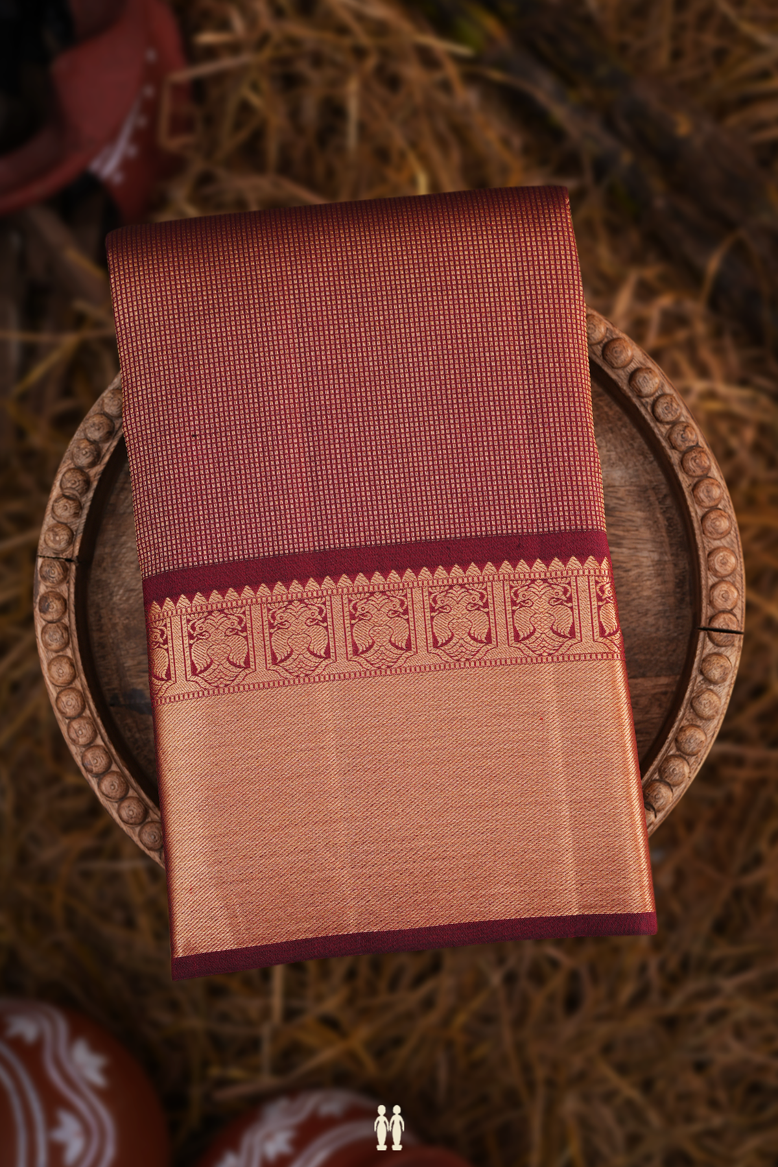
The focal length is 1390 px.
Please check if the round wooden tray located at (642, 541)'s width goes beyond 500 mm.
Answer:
Nope.
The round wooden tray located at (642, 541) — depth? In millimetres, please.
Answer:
749 mm.
